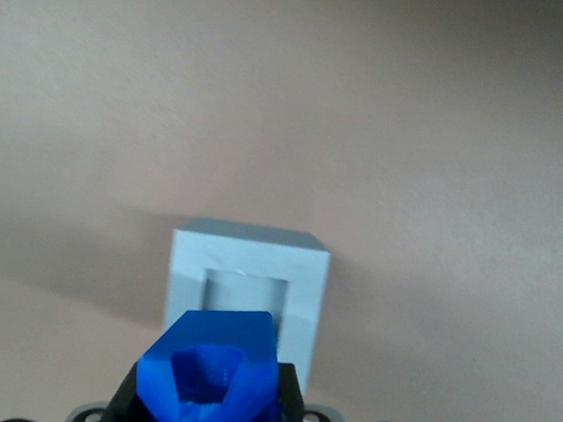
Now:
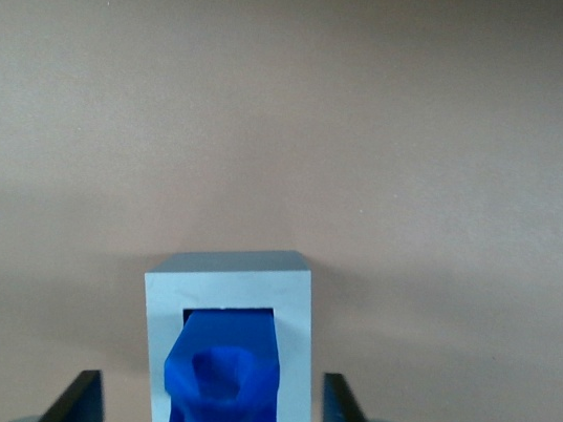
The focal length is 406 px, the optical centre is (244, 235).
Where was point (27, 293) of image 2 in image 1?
[47, 229]
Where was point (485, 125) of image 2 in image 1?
[512, 141]
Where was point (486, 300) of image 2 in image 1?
[478, 306]
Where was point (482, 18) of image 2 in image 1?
[532, 35]
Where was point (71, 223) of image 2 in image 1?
[100, 168]
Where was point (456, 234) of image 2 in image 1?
[463, 240]
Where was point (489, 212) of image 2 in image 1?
[498, 224]
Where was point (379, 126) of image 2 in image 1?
[412, 124]
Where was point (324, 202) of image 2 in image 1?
[346, 188]
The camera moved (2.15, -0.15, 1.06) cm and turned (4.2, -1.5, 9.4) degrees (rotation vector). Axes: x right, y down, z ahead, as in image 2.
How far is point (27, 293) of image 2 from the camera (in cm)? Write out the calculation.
In image 1: (47, 229)
Lens distortion: small
Corrected for the turn = (47, 229) rotated by (-4.2, 1.5, -9.4) degrees = (63, 290)
Parallax in x = 63 - 27 = 36 px
Pixels from centre = 63 - 244 = -181 px
Depth = (focal length * move right - pixels from centre * move ahead) / parallax = (406 * 2.15 - (-181) * 1.06) / 36 = (872.9 - (-191.86)) / 36 = 1064.76 / 36 = 29.6 cm
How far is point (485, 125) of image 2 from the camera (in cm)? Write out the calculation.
In image 1: (512, 141)
Lens distortion: small
Corrected for the turn = (512, 141) rotated by (-4.2, 1.5, -9.4) degrees = (506, 127)
Parallax in x = 506 - 485 = 21 px
Pixels from centre = 506 - 244 = 262 px
Depth = (focal length * move right - pixels from centre * move ahead) / parallax = (406 * 2.15 - 262 * 1.06) / 21 = (872.9 - 277.72) / 21 = 595.18 / 21 = 28.3 cm
